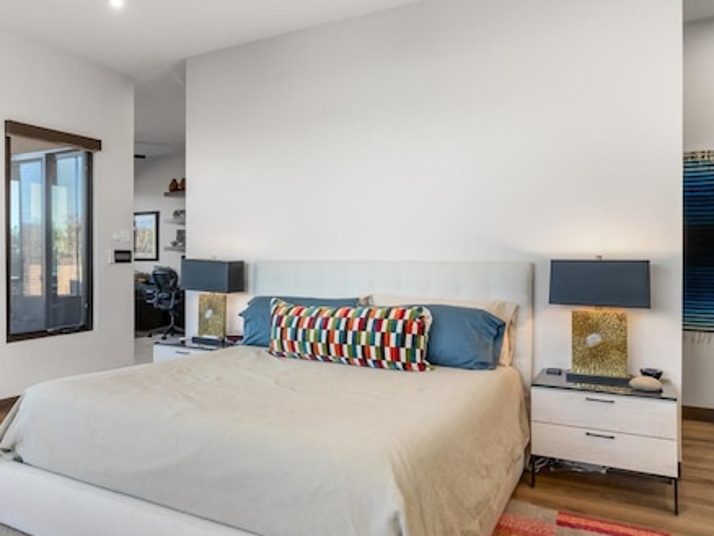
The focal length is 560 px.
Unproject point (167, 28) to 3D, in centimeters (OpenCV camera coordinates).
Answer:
(-139, -175, 393)

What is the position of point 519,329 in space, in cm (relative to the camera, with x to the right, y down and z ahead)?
(93, 36, 341)

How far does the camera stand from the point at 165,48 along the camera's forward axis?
4297 mm

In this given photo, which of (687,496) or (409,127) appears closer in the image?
(687,496)

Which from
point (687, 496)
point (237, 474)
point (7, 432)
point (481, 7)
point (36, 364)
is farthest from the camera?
point (36, 364)

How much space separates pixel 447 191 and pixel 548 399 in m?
1.39

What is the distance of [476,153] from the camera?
3556 mm

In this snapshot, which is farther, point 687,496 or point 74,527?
point 687,496

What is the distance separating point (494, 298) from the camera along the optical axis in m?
3.42

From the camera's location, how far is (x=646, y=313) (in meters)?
3.22

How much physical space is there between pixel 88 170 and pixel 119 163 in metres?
0.33

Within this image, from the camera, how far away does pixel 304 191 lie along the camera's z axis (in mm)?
4105

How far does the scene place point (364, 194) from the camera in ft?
12.7

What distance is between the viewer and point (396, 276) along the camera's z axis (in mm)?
3680

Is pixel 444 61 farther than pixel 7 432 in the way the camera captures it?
Yes

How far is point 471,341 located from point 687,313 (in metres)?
2.19

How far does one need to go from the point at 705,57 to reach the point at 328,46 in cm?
266

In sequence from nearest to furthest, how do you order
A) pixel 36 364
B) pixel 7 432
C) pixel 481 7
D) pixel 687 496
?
pixel 7 432, pixel 687 496, pixel 481 7, pixel 36 364

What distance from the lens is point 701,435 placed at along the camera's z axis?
12.9 ft

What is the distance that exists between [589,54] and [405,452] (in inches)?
103

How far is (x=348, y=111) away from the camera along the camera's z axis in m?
3.92

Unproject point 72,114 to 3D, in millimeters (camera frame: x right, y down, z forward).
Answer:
(-2397, -1290, 4467)

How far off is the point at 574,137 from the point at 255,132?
2.26 m
